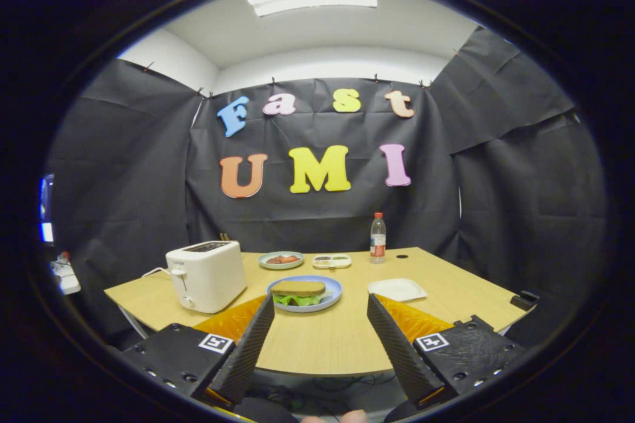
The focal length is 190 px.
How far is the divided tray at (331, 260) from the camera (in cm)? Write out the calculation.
Real size ≈ 16.6 cm
Edge pixels: (312, 261), (352, 261)
Size in pixels = 352 − 312 = 40 px
Distance from the camera = focal length × real size ÷ size in pixels = 190 × 16.6 ÷ 40 = 78.9 cm
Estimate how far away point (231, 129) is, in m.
1.08
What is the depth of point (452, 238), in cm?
99.6
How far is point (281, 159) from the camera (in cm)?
110.5
